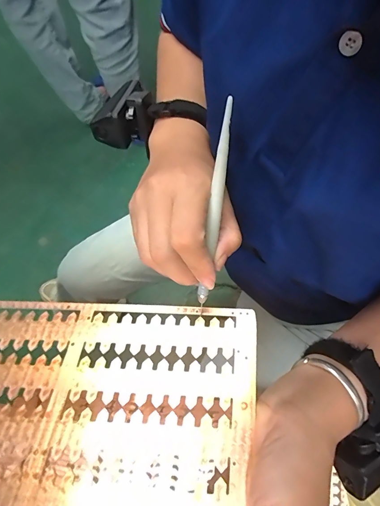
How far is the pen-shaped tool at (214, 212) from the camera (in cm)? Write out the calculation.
Opposite edges: (230, 95), (202, 304)
Physical span across the view ~ 14.3 cm
Span in the image = sqrt((230 - 202)**2 + (304 - 95)**2) = 211 px
Focal length ~ 320 px
Distance = focal length * physical span / span in the image = 320 * 14.3 / 211 = 21.7 cm
